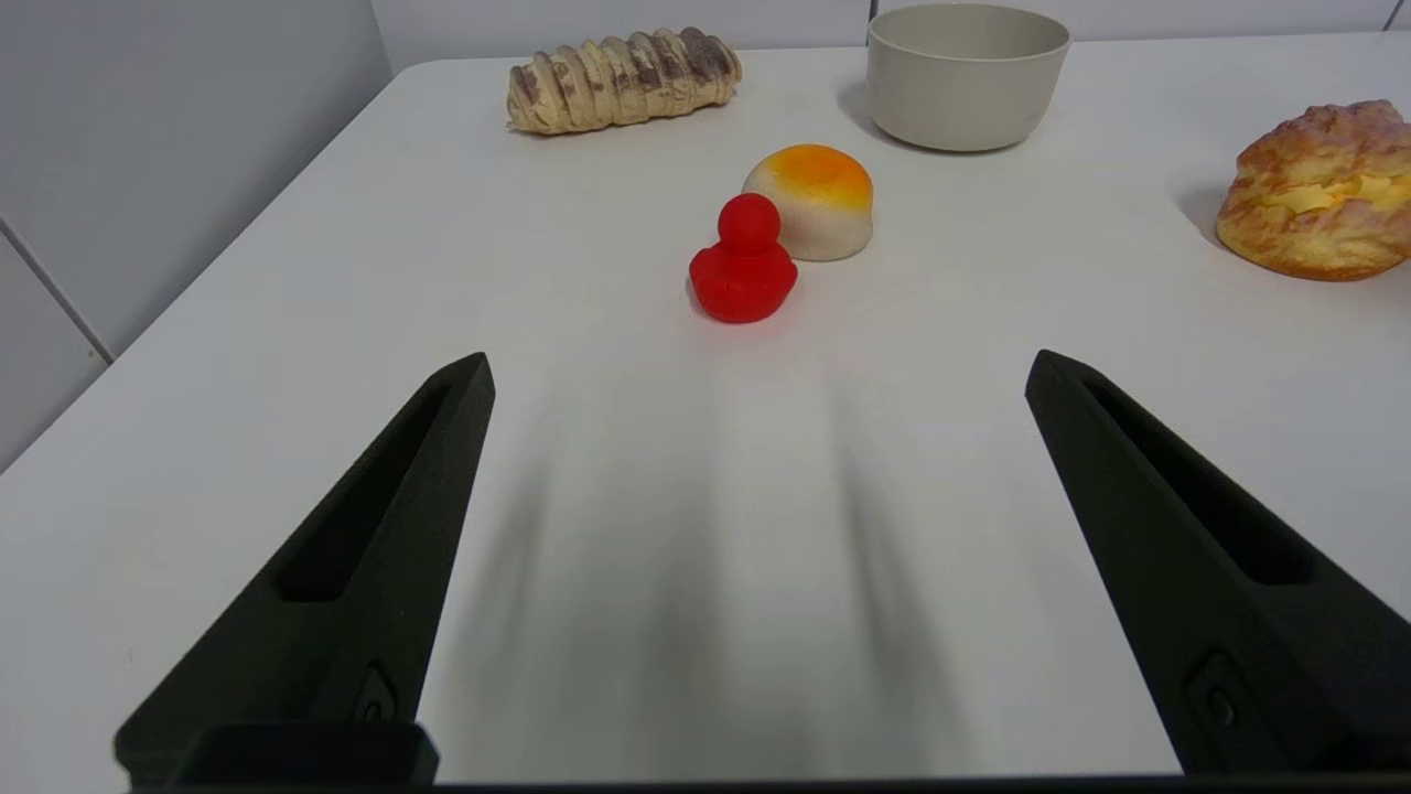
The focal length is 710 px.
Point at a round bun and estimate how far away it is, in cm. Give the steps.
Pixel: (816, 183)
Endpoints: (782, 150), (855, 252)
Span in the image = √((855 − 782)² + (252 − 150)²) = 125 px
Actual span ≈ 5.9 cm
Distance from the camera = focal length × actual span ÷ span in the image = 710 × 5.9 ÷ 125 = 33.5 cm
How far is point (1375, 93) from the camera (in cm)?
47.0
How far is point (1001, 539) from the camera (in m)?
0.217
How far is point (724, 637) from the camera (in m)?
0.195
